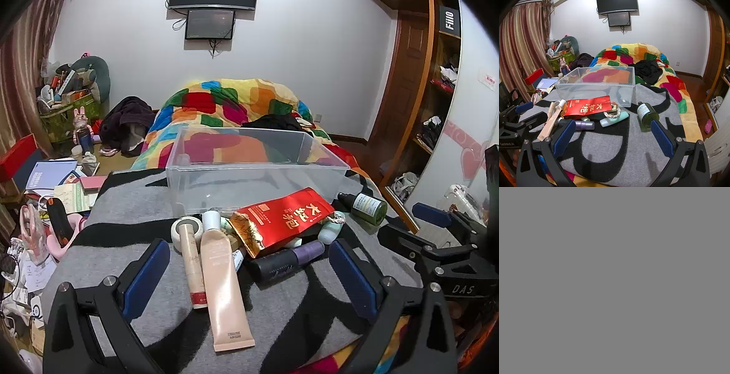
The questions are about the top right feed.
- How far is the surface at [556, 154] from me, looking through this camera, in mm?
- Maybe 53 millimetres.
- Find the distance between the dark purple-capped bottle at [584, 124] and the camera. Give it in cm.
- It's about 18.8 centimetres away.
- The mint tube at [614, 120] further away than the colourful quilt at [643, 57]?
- No
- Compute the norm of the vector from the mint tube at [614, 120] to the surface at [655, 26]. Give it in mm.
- Around 1817 millimetres.
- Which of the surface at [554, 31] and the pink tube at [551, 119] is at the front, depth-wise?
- Should be the pink tube at [551, 119].
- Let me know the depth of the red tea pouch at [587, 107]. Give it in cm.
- About 22.0 centimetres from the camera.
